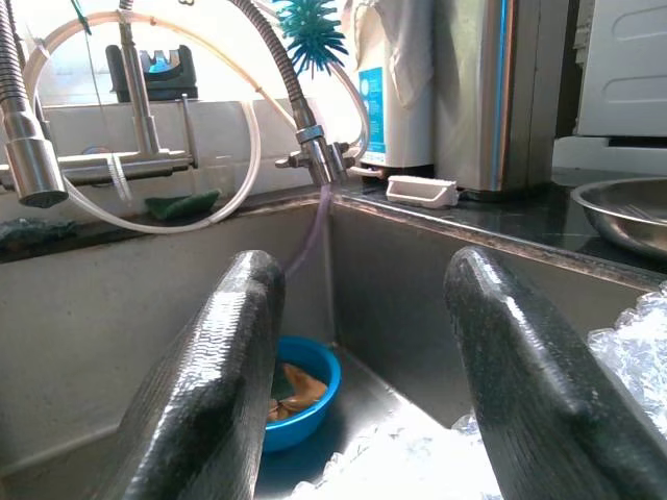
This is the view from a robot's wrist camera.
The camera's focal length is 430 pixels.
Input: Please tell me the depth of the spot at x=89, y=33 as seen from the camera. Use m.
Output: About 0.389 m.
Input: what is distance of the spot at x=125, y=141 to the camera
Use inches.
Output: About 18.0 in.
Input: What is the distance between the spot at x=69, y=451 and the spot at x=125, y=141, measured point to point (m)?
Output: About 0.337 m.
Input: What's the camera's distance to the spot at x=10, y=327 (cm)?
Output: About 39.1 cm.
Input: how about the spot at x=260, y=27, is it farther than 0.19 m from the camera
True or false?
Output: True.
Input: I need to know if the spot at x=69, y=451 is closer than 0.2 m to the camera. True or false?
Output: False.
